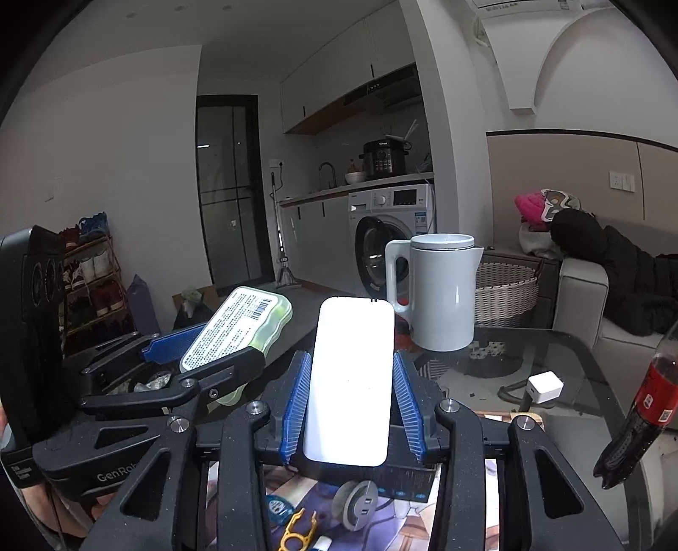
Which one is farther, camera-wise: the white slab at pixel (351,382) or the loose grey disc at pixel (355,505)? the loose grey disc
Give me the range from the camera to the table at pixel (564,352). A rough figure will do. 41 cm
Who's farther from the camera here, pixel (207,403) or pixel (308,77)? pixel (308,77)
